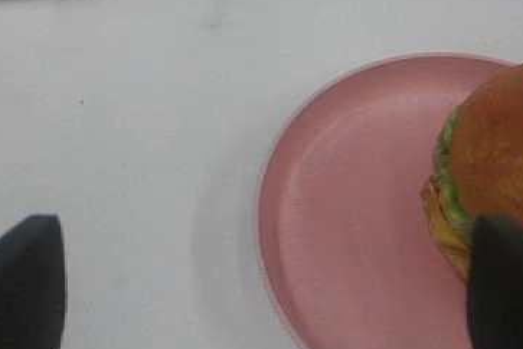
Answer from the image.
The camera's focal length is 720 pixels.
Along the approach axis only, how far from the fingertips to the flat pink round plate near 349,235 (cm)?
23cm
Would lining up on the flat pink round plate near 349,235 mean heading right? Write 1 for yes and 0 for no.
1
